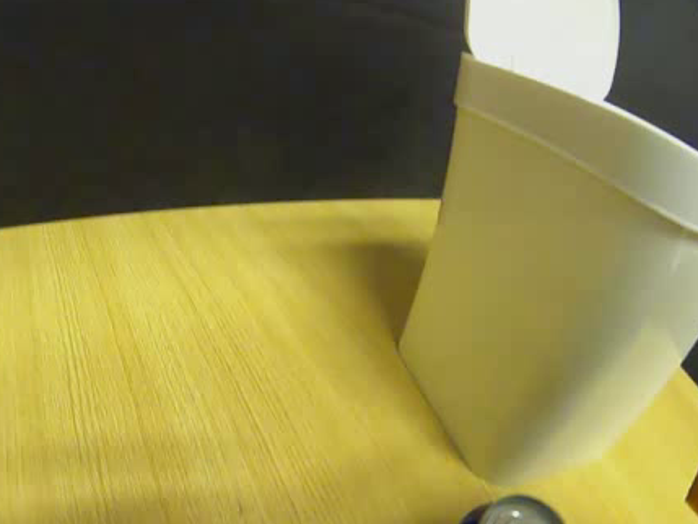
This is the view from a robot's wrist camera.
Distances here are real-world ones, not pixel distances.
Between the point at 64,49 and the point at 331,292, the distance is 41 cm.
The camera is separated from the point at 184,285 by 51 cm.
Going straight from the point at 184,285 to the point at 241,10 covers 36 cm.
Straight-line distance, the point at 295,316 to the point at 269,270: 9 cm.
